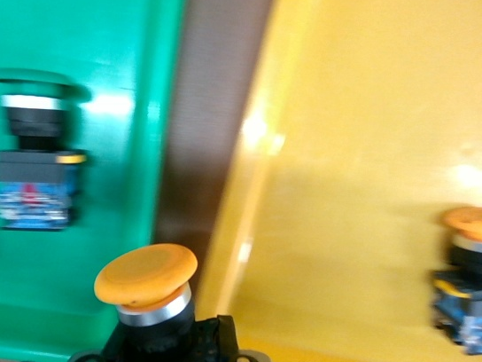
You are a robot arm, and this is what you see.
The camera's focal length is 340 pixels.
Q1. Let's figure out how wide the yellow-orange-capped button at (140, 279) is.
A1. 0.039 m

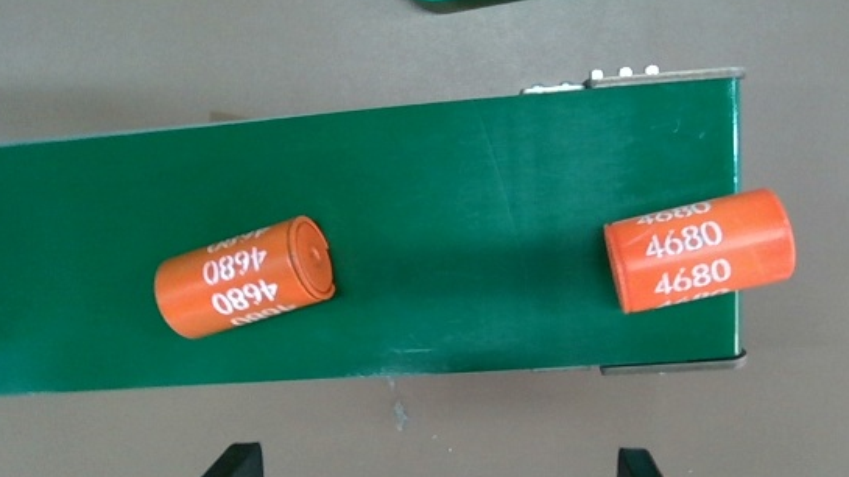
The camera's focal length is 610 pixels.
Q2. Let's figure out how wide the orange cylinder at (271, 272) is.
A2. 0.044 m

